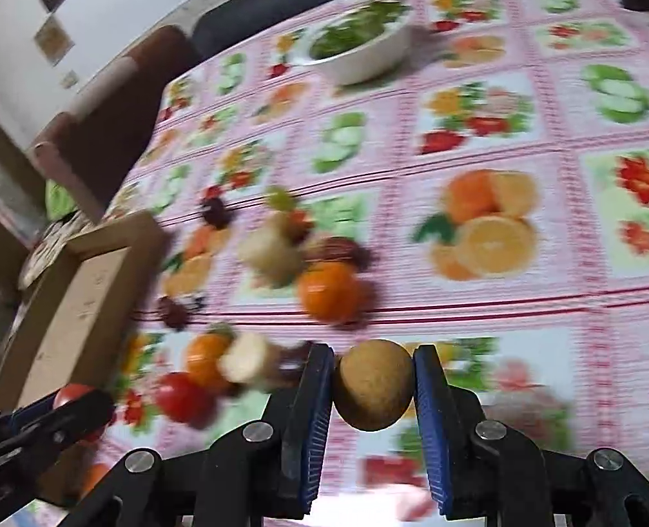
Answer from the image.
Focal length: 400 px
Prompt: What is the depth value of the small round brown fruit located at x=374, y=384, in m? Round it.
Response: 0.11m.

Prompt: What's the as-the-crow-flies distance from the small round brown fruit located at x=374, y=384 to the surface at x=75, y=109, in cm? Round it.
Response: 162cm.

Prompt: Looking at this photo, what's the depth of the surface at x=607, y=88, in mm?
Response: 231mm.

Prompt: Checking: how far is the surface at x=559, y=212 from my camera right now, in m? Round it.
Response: 0.20m.

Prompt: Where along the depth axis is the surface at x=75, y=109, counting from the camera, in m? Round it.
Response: 1.23m.

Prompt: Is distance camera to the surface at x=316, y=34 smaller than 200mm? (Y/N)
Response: N.

